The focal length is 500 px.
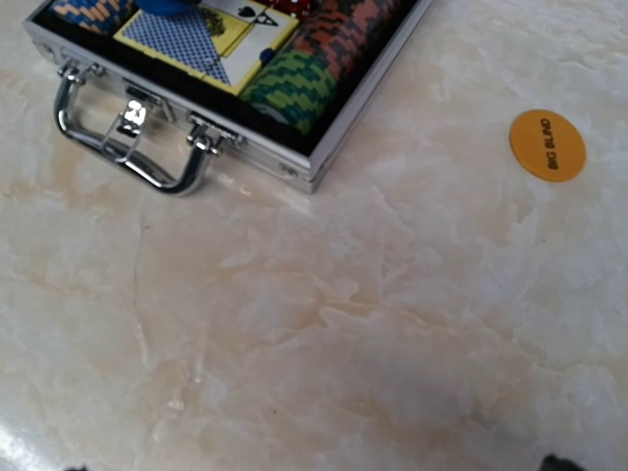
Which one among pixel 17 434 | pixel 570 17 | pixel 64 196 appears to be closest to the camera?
pixel 17 434

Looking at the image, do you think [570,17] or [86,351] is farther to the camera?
[570,17]

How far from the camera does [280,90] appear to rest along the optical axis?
9.22 inches

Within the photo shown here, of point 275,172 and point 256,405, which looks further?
point 275,172

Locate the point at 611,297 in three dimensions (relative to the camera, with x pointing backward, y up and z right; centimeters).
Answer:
(-24.7, -3.4, 16.5)

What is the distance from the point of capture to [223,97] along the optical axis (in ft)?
0.812

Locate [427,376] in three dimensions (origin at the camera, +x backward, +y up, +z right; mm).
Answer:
(-232, -67, 57)

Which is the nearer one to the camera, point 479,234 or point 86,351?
point 86,351

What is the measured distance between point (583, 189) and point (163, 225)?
0.238m

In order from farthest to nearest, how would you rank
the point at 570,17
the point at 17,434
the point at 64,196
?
the point at 570,17, the point at 64,196, the point at 17,434

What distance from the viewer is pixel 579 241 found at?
10.19 inches

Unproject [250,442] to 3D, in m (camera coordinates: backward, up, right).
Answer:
(-0.220, -0.095, -0.027)

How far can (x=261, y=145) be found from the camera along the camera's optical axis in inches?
9.46

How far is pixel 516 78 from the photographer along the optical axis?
0.298m

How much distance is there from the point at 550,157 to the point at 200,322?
0.217 m

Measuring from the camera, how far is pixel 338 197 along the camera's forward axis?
0.264m

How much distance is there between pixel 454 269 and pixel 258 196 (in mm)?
109

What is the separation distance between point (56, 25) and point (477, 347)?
0.295 m

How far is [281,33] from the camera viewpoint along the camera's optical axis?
27.2 cm

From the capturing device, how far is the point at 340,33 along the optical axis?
0.821 ft

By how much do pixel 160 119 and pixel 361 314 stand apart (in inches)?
6.19

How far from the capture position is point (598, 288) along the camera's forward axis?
249 millimetres

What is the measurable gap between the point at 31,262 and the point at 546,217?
282mm
